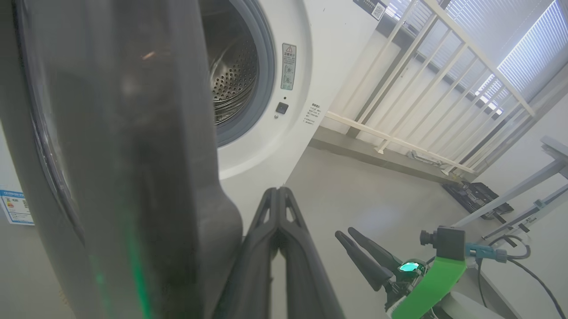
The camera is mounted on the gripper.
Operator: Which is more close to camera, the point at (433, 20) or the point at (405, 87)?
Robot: the point at (433, 20)
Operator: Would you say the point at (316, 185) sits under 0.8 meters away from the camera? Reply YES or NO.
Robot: NO
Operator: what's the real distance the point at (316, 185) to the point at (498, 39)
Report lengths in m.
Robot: about 1.4 meters
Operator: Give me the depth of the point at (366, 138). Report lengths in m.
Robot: about 1.7 meters
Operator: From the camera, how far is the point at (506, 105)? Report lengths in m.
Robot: about 1.4 meters
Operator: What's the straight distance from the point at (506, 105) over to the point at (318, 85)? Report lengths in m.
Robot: about 1.8 meters
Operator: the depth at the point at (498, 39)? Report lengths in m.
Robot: about 1.2 meters
